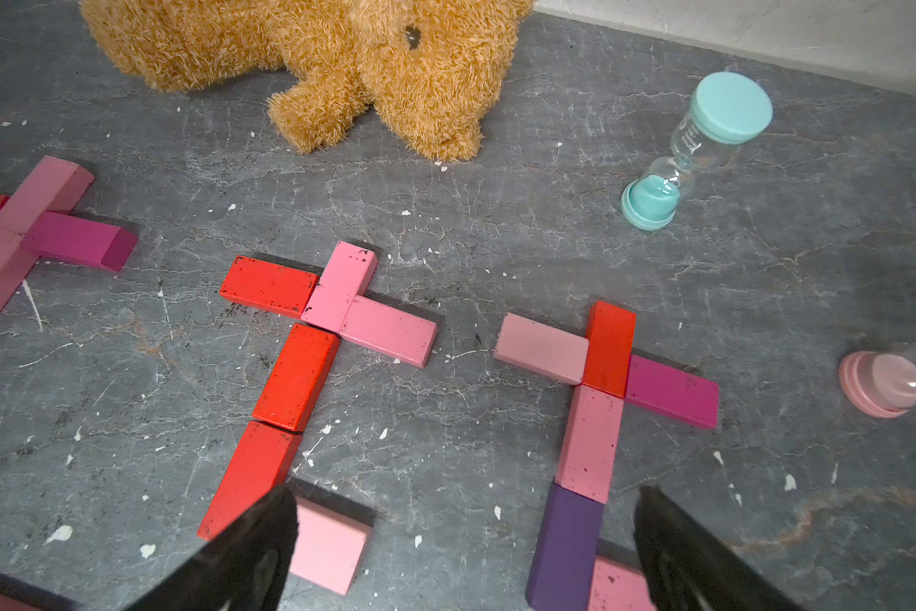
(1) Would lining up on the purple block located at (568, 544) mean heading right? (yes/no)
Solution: yes
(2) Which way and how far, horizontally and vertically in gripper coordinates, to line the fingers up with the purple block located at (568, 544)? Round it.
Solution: The in-plane displacement from the gripper axis to the purple block located at (568, 544) amounts to 6 cm to the right and 11 cm down.
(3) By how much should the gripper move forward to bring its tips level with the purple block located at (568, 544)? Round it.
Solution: The approach-axis offset between the TCP and the purple block located at (568, 544) is 6 cm.
